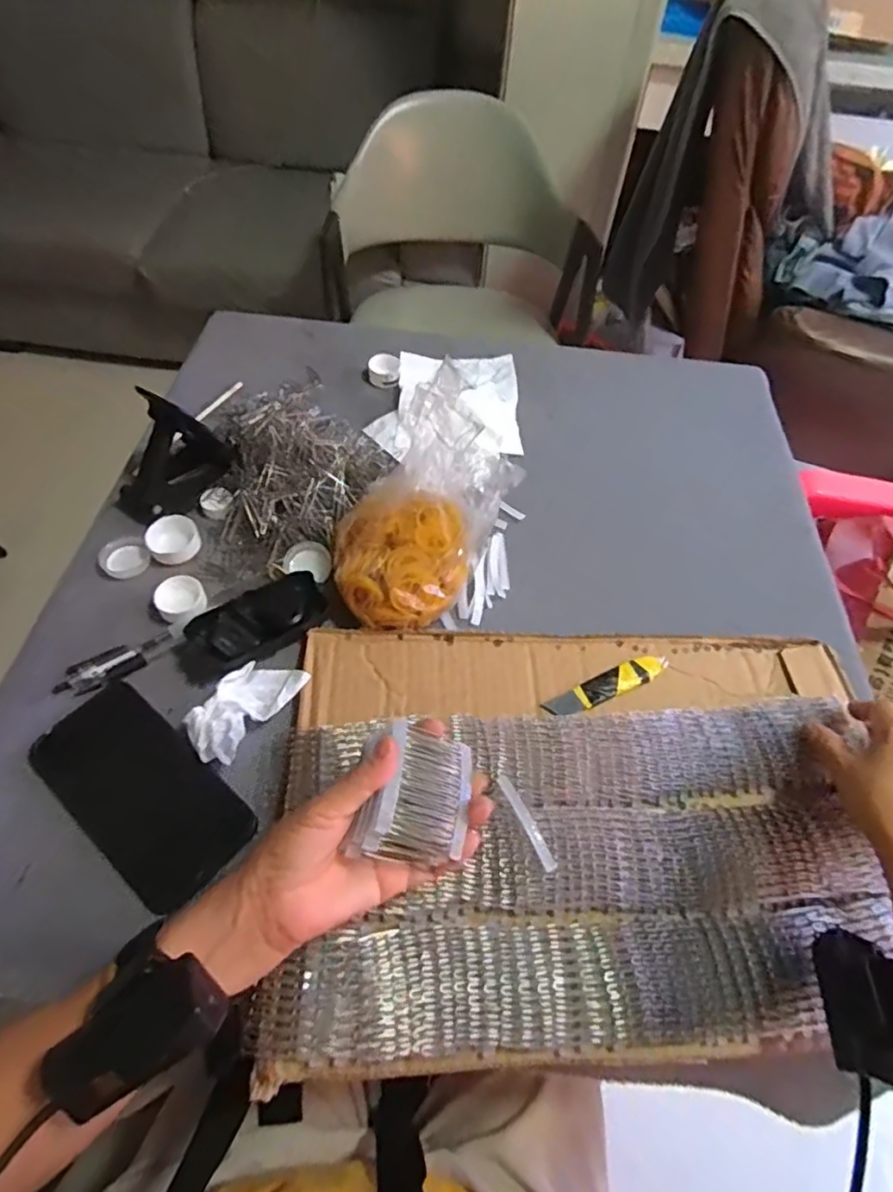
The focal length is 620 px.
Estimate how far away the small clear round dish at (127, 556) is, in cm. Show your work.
Opposite edges: (97, 558), (150, 558)
Physical span ≈ 4.8 cm
Span in the image = 150 - 97 = 53 px
Distance = focal length * physical span / span in the image = 620 * 4.8 / 53 = 56.2 cm
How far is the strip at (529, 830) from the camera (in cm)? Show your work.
Opposite edges: (499, 774), (554, 872)
Physical span ≈ 7.5 cm
Span in the image = sqrt((554 - 499)^2 + (872 - 774)^2) = 112 px
Distance = focal length * physical span / span in the image = 620 * 7.5 / 112 = 41.5 cm
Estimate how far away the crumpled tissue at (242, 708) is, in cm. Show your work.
Opposite edges: (293, 669), (203, 763)
Physical span ≈ 9.5 cm
Span in the image = sqrt((293 - 203)^2 + (763 - 669)^2) = 130 px
Distance = focal length * physical span / span in the image = 620 * 9.5 / 130 = 45.3 cm
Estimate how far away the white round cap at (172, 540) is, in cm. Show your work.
Opposite edges: (143, 539), (201, 539)
Physical span ≈ 5.2 cm
Span in the image = 201 - 143 = 58 px
Distance = focal length * physical span / span in the image = 620 * 5.2 / 58 = 55.6 cm
